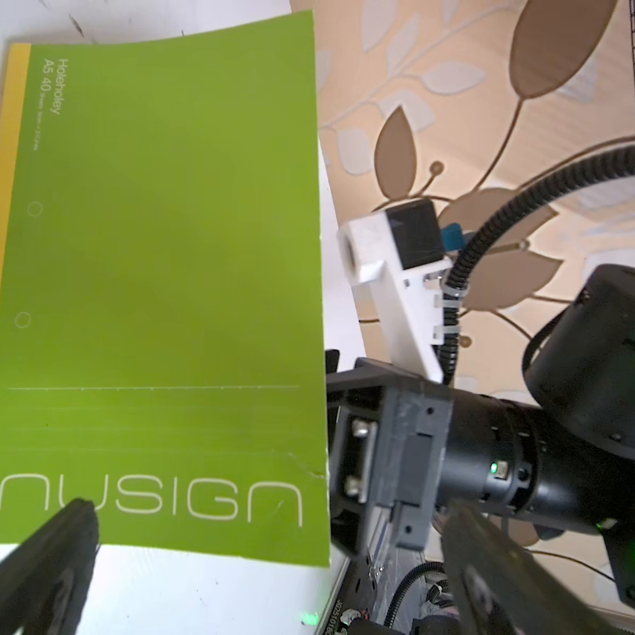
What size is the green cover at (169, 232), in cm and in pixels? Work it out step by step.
True span ≈ 20.1 cm
Edges: (149, 546), (183, 37)
Span in the image = √((183 - 149)² + (546 - 37)²) = 510 px
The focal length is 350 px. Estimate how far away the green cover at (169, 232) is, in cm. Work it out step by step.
Depth = focal length · true span / span in the image = 350 · 20.1 / 510 = 13.8 cm
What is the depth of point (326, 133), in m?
0.527
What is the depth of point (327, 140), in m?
0.528
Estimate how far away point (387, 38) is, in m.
0.457
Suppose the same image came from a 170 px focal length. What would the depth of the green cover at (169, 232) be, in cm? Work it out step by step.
Depth = focal length · true span / span in the image = 170 · 20.1 / 510 = 6.7 cm
